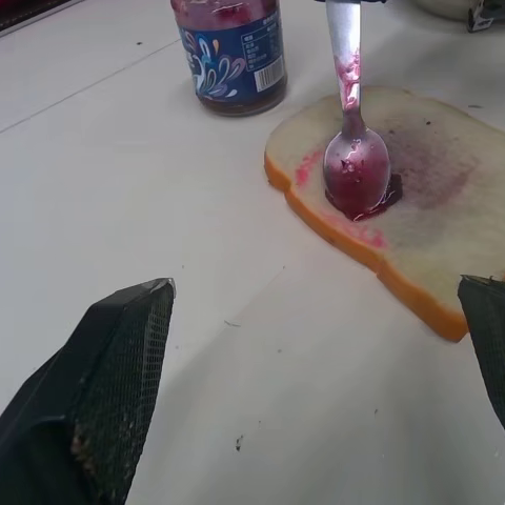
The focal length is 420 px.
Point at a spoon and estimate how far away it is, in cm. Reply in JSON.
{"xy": [357, 163], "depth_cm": 17.2}
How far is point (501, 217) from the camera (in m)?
0.171
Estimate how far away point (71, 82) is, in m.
0.313
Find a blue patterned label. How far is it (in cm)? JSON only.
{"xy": [237, 63], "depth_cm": 22.8}
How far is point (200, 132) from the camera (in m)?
0.254
